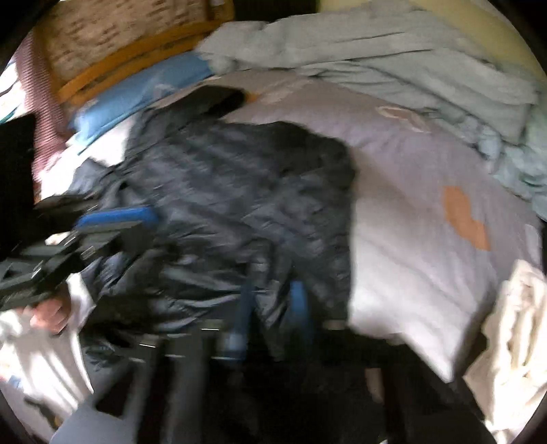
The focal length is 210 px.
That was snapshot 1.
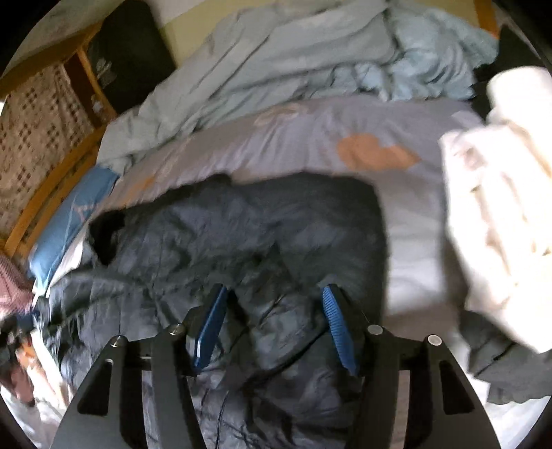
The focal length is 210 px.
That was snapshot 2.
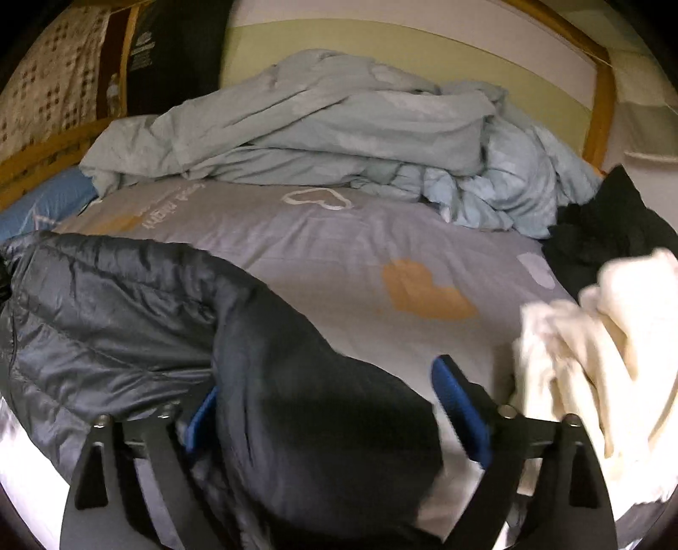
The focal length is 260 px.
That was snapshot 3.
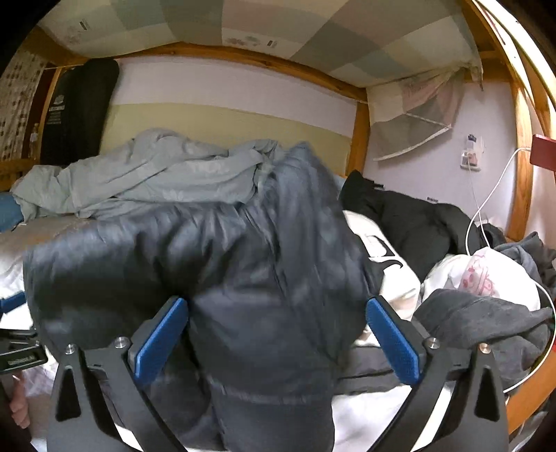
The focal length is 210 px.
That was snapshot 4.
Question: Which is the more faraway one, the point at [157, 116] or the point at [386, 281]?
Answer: the point at [157, 116]

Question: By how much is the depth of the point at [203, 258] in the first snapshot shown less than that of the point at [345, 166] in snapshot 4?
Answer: 41.2 inches

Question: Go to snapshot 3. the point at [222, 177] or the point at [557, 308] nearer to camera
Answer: the point at [557, 308]

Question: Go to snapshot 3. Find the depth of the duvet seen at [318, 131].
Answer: 18.6 inches

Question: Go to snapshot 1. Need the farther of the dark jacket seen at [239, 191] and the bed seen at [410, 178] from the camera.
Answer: the bed

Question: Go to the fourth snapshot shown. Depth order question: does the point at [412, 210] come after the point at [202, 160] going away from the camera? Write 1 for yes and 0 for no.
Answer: 0

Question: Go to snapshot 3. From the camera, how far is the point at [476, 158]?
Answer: 20.3 inches

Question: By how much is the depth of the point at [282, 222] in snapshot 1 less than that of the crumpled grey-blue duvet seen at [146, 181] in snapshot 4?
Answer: 16.7 inches

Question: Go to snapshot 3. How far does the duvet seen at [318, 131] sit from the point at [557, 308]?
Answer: 20.2 inches

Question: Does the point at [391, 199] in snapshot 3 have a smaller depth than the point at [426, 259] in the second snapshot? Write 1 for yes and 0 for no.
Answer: 0

